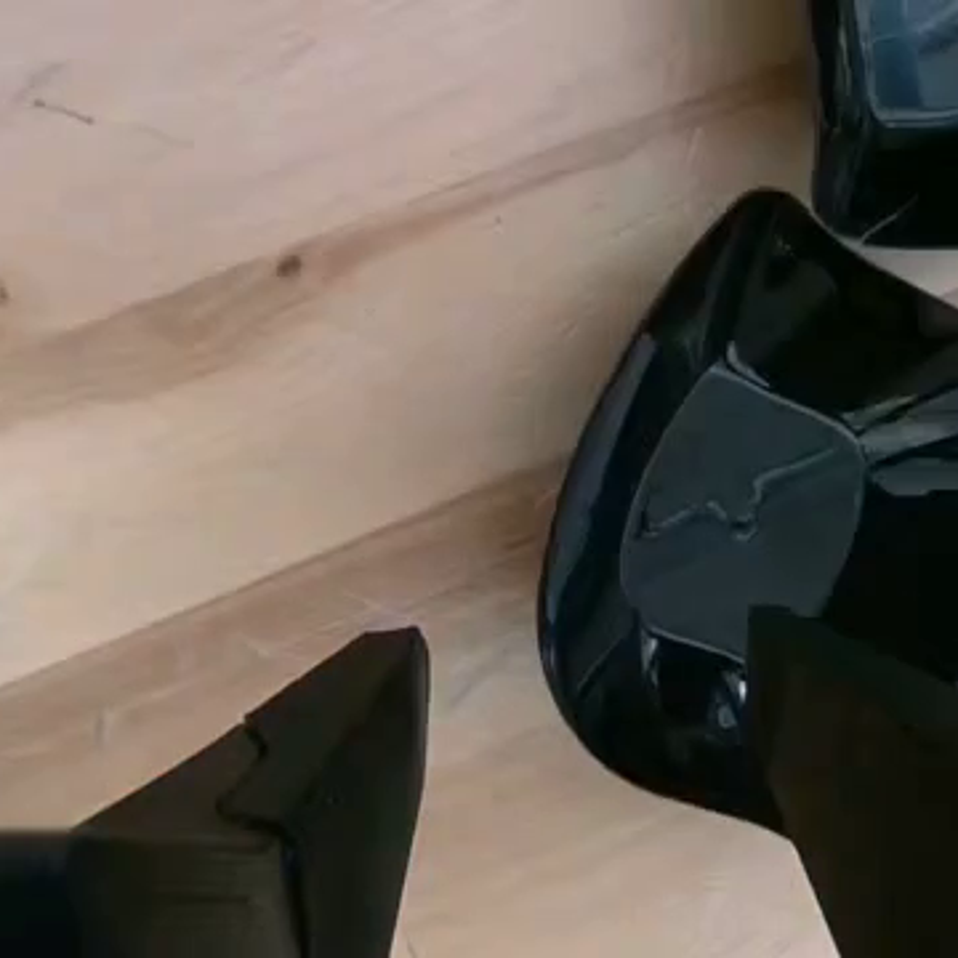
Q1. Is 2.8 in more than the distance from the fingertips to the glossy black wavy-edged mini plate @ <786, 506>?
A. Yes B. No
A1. A. Yes

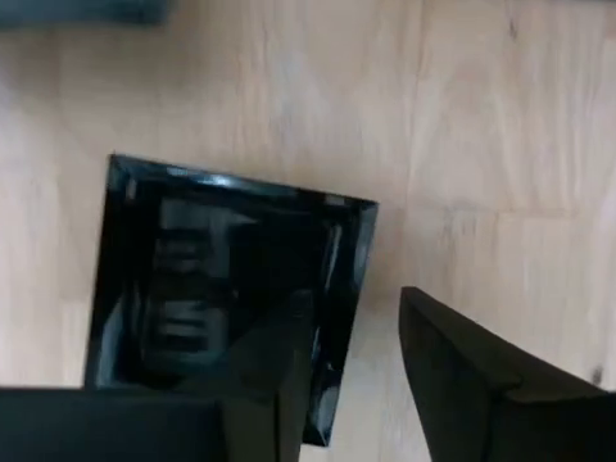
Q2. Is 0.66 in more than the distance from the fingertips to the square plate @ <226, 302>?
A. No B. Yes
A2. A. No

